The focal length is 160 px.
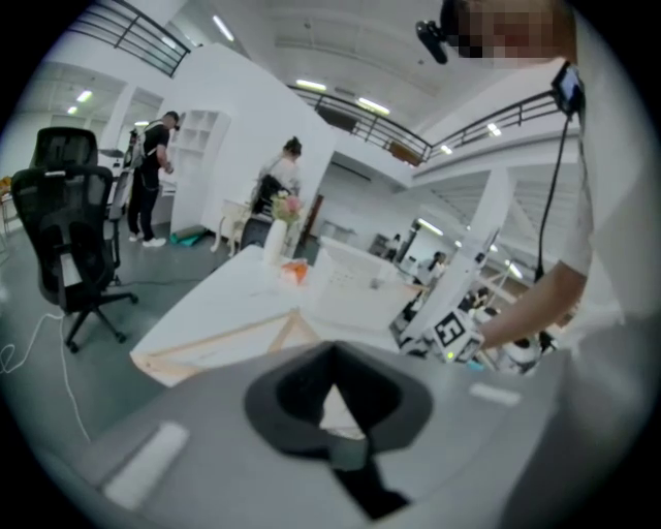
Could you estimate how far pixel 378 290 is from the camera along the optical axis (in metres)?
0.458

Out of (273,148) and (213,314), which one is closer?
(213,314)

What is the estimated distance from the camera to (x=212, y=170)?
1830mm

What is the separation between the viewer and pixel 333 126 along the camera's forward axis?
306.6cm

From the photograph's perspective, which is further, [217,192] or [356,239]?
[356,239]

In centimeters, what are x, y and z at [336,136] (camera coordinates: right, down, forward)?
(6.1, -176.1, 178.3)

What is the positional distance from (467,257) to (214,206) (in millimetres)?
3428

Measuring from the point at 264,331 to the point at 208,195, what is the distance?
106.49 inches

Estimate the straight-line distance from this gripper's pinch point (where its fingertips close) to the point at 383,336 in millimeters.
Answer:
519

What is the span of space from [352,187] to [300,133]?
2.778 metres

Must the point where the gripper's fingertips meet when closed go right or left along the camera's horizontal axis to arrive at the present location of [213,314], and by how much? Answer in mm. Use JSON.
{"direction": "left", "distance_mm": 311}

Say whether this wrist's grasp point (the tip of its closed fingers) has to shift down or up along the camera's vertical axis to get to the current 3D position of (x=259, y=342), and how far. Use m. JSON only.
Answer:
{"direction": "down", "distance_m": 0.134}

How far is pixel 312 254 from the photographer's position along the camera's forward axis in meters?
3.452

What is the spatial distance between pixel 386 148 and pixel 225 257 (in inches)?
169.96

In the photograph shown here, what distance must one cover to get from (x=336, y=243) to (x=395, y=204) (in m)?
4.637

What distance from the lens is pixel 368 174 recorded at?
13.027 feet

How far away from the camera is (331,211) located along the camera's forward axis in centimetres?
449.6

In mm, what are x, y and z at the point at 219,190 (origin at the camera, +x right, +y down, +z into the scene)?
(-1720, -1140, 1948)

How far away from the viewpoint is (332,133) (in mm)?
1759

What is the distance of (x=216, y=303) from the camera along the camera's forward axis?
14.45 inches

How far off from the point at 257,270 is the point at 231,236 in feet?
5.747

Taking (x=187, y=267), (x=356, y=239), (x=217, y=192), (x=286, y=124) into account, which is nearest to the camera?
(x=187, y=267)

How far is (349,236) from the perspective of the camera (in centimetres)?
459.1

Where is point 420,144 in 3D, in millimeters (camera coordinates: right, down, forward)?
(2486, -3375, 3338)

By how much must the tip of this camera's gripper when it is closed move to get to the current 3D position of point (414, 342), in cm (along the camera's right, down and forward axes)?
(17.2, 11.6, 18.5)

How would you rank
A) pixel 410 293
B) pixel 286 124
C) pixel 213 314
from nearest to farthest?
pixel 213 314 < pixel 410 293 < pixel 286 124

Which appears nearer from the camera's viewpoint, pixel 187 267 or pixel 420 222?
pixel 187 267
